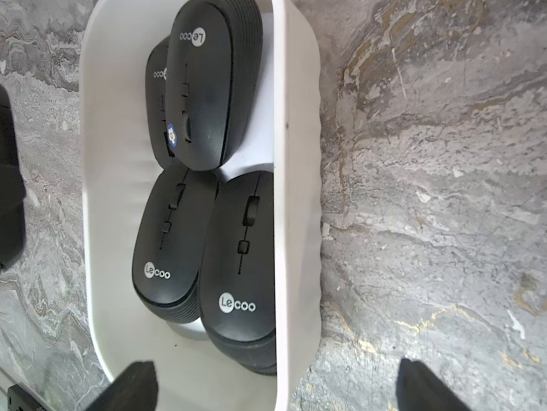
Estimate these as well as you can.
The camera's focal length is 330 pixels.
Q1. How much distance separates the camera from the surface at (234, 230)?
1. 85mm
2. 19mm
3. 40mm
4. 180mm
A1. 4

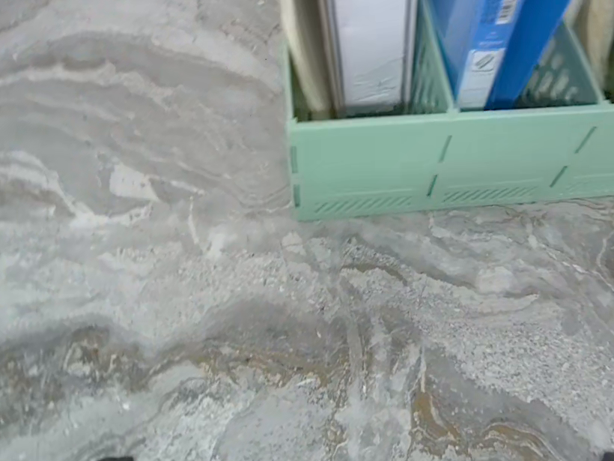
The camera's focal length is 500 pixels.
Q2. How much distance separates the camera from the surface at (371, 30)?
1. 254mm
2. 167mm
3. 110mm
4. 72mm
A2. 1

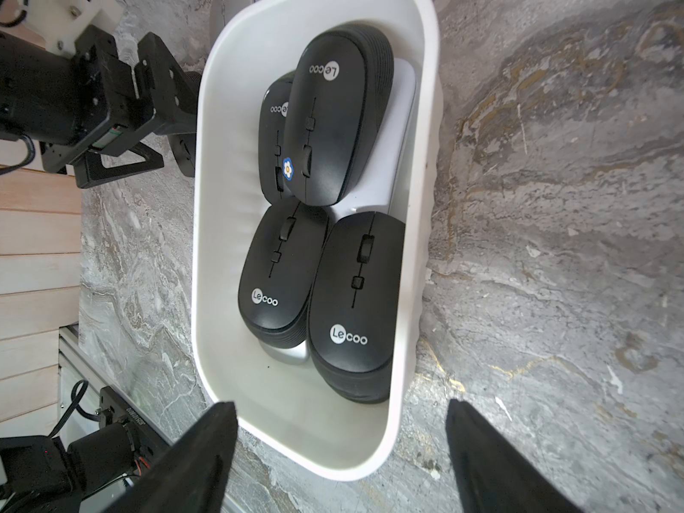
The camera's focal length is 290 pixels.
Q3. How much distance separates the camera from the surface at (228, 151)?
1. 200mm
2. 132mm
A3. 1

